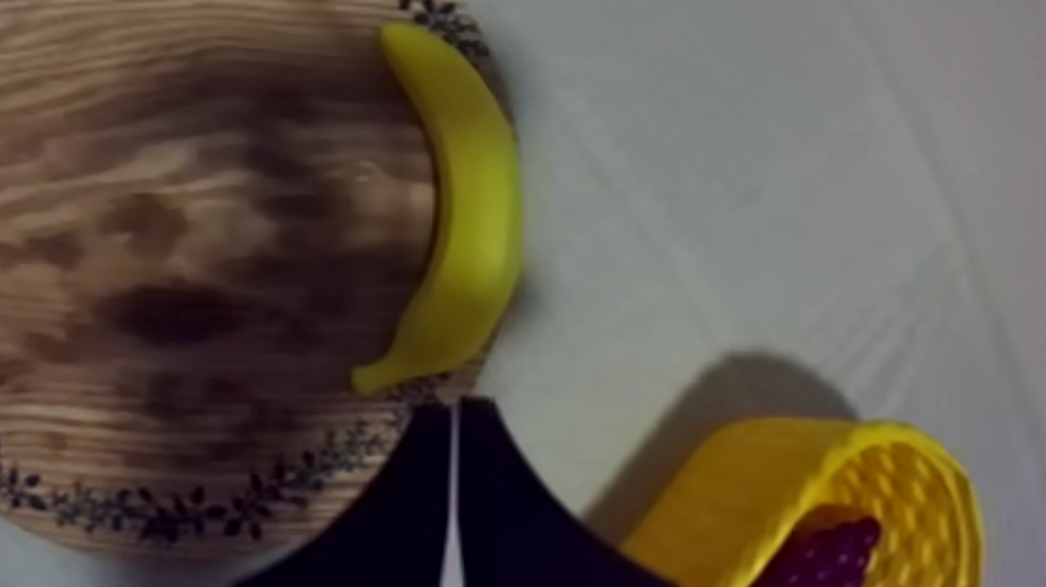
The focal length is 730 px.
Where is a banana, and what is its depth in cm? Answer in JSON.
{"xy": [466, 212], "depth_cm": 27.0}
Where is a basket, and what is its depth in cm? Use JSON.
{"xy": [734, 500], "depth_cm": 26.2}
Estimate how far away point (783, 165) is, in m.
0.356
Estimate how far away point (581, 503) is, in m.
0.323
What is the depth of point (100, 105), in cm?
26.8
